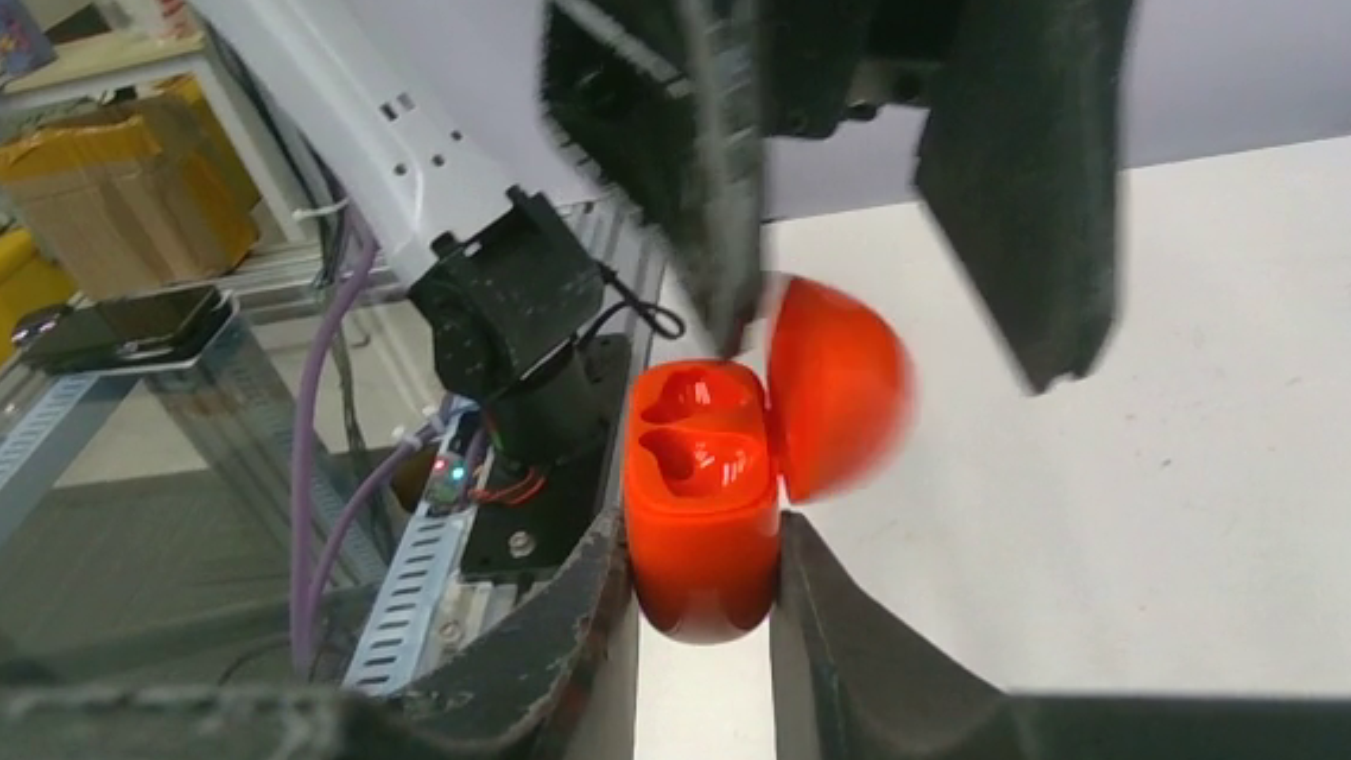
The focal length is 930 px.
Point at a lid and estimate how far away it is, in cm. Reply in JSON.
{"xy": [839, 385], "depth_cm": 11.1}
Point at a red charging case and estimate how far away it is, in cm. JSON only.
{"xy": [696, 480], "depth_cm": 12.0}
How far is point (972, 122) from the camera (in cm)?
15.6
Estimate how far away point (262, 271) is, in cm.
81.3
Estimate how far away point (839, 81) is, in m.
0.174
